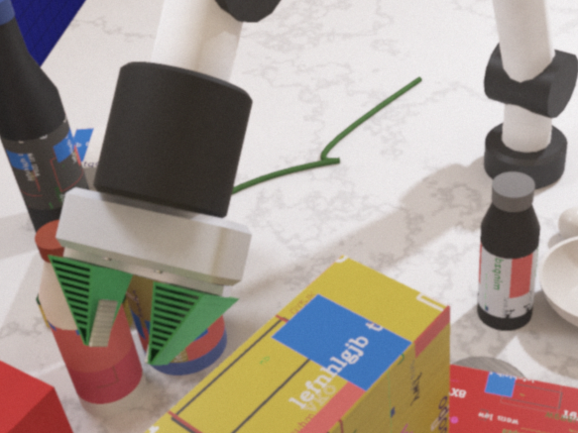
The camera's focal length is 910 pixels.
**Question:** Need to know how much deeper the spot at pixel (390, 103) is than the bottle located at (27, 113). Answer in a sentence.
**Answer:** The front-to-back separation from the bottle located at (27, 113) back to the spot at pixel (390, 103) is 212 millimetres.

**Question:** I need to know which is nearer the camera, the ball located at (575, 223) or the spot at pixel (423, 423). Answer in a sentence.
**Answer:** Looking at the ball located at (575, 223) and the spot at pixel (423, 423), the camera sits closer to the spot at pixel (423, 423).

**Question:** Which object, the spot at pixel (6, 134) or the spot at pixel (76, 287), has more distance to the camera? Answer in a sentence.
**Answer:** In terms of distance to the camera, between the spot at pixel (6, 134) and the spot at pixel (76, 287) the larger belongs to the spot at pixel (6, 134).

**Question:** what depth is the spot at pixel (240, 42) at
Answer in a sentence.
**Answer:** As far as I can tell, the spot at pixel (240, 42) is 1117 millimetres from the camera.

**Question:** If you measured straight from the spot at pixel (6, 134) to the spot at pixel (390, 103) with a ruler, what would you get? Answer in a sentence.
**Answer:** A string stretched from the spot at pixel (6, 134) to the spot at pixel (390, 103) would measure 403 millimetres.

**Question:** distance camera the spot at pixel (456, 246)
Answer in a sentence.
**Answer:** The distance between the lens and the spot at pixel (456, 246) is 791 millimetres.

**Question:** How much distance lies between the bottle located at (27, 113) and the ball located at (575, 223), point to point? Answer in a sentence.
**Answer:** The 3D distance between the bottle located at (27, 113) and the ball located at (575, 223) comes to 468 millimetres.

